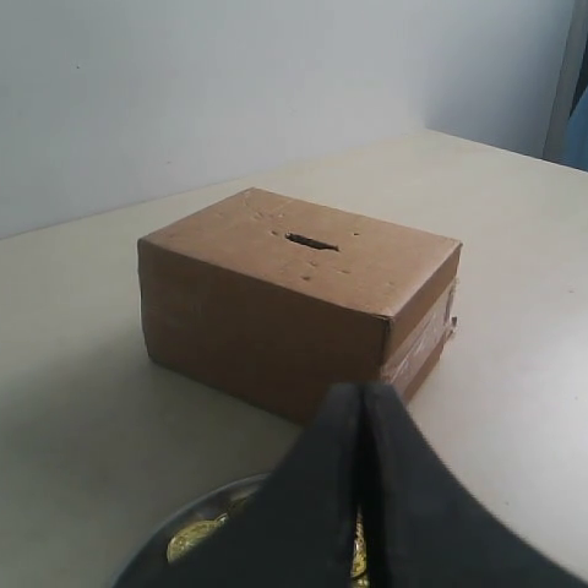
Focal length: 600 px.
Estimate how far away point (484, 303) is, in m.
0.570
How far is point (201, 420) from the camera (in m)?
0.409
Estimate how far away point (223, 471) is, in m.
0.372
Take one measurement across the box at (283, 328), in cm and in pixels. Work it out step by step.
True size ≈ 16.2 cm
Opposite edges: (264, 406), (315, 205)
Size in pixels = √((315 − 264)² + (406 − 205)²) = 207 px
